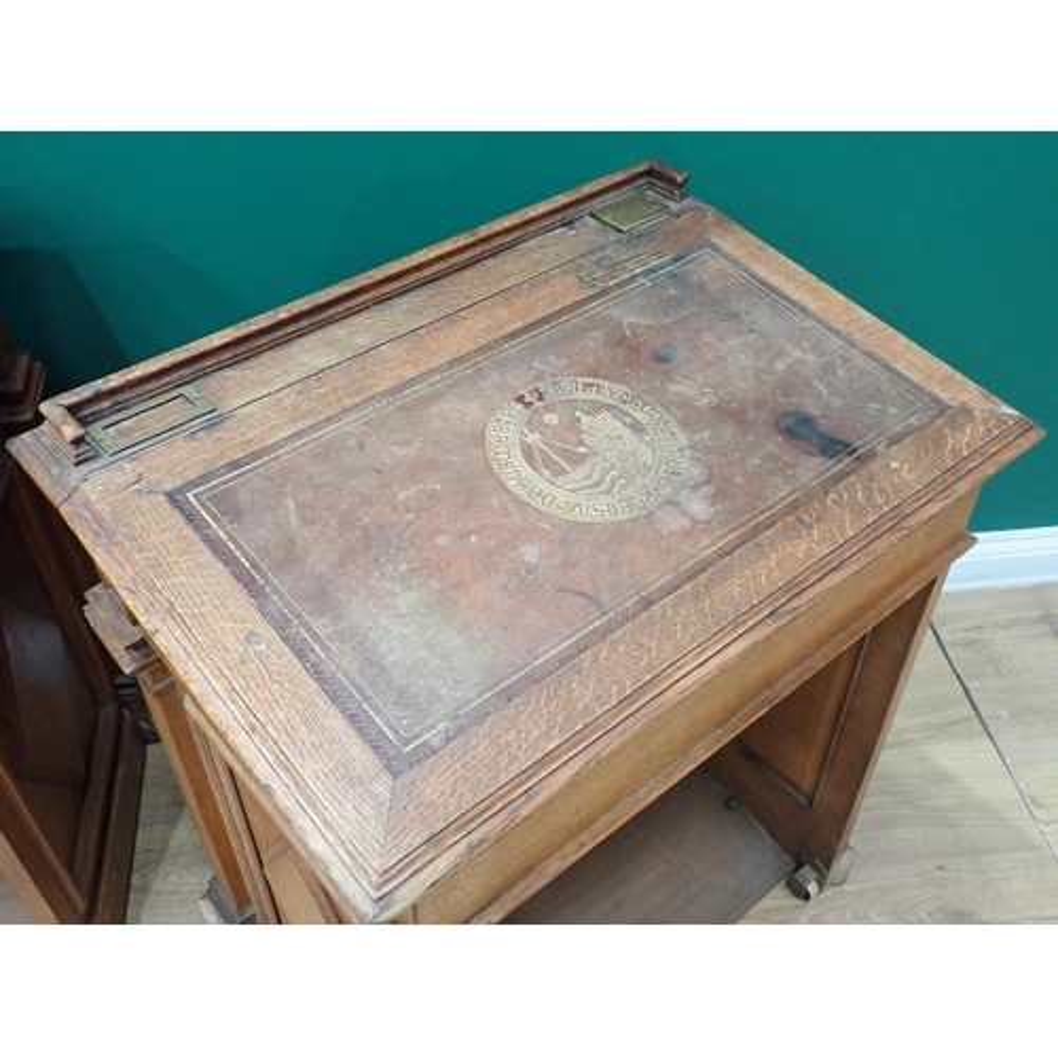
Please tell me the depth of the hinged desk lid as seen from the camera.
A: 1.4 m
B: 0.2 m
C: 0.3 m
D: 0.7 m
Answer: A
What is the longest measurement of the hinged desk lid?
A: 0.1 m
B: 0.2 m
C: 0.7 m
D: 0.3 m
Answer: C
